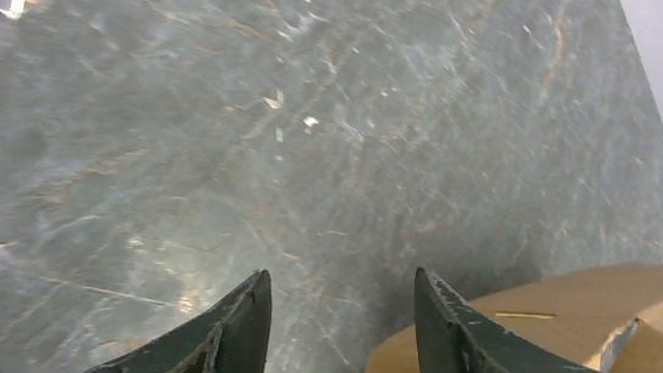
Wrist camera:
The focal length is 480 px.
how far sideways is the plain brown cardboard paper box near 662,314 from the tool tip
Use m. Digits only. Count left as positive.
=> -0.126
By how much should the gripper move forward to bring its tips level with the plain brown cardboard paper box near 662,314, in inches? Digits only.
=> 0.4
